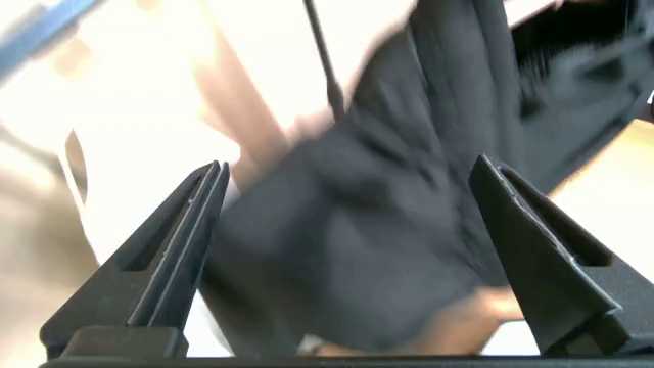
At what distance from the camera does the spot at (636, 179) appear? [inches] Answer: Approximately 48.8 inches.
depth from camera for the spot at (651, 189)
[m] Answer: 1.209 metres.
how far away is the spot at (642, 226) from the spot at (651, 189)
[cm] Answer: Roughly 16.0 centimetres in a straight line.
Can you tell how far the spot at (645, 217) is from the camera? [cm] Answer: It's roughly 116.9 centimetres from the lens.
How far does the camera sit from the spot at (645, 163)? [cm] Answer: That's 126.2 centimetres.
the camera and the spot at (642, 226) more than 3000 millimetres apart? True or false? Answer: False.
